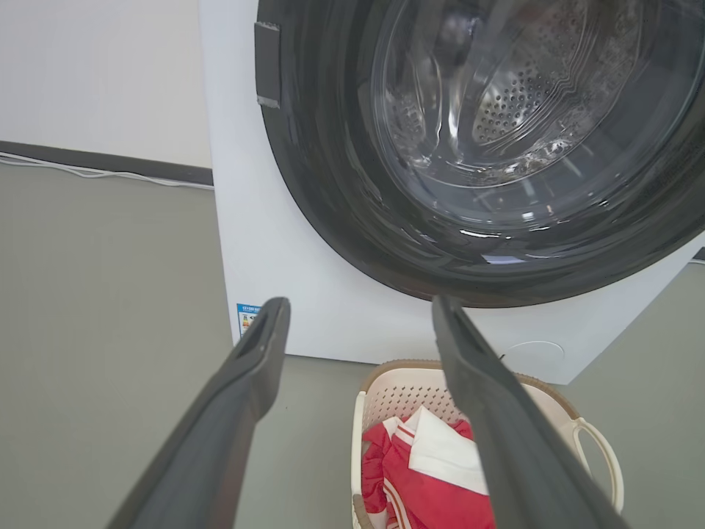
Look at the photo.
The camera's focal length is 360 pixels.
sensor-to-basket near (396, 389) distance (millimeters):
478
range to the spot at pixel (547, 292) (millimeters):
429
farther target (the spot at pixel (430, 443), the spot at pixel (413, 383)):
spot at pixel (413, 383)
